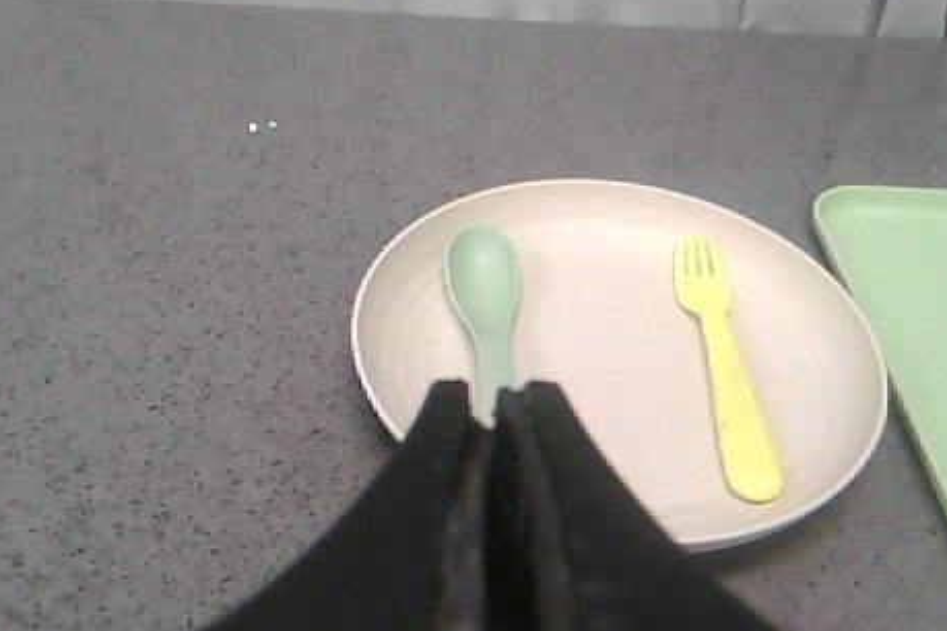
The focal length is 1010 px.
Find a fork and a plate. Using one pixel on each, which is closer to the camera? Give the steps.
Fork: at (747, 454), depth: about 40.3 cm
Plate: at (605, 330), depth: about 47.3 cm
Depths: 40.3 < 47.3
Closer to the camera: fork
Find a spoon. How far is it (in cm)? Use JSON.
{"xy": [481, 273], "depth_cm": 47.4}
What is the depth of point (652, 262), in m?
0.511
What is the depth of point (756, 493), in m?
0.391
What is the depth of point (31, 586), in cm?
35.0
